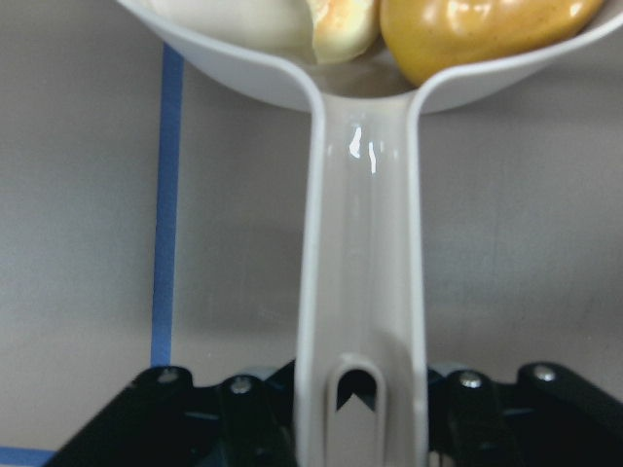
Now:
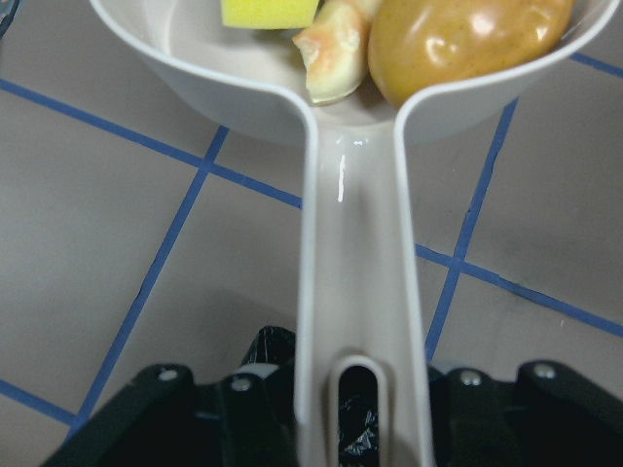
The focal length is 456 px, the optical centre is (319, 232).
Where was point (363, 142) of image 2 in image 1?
moved
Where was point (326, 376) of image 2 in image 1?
moved
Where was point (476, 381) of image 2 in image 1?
on the gripper
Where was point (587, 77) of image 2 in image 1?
out of view
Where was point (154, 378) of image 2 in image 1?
on the gripper
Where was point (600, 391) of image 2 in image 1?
on the gripper
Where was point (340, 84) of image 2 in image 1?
moved
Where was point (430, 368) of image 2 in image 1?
on the gripper
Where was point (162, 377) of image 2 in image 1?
on the gripper
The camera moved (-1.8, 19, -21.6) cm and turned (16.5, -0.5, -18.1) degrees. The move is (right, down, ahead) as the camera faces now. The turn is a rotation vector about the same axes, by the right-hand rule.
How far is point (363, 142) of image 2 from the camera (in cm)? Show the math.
Match in image 1: it moved, so can't triangulate
Estimated depth ≈ 14.6 cm
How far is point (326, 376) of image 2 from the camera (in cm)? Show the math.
Match in image 1: it moved, so can't triangulate
Estimated depth ≈ 12.3 cm
